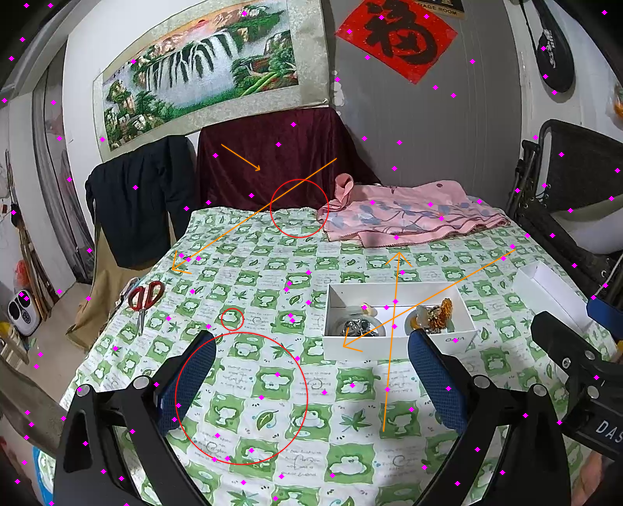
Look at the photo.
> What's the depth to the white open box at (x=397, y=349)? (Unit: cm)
25.2
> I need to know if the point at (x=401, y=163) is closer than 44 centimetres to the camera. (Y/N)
N
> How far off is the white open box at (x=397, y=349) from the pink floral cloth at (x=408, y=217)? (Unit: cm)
38.0
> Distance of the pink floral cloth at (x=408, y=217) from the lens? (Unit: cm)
53.9
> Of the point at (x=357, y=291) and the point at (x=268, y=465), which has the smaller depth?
point at (x=268, y=465)
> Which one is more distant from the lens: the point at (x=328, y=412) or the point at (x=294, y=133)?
point at (x=294, y=133)
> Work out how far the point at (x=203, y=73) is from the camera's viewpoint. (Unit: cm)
60.3
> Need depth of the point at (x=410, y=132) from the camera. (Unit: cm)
69.8
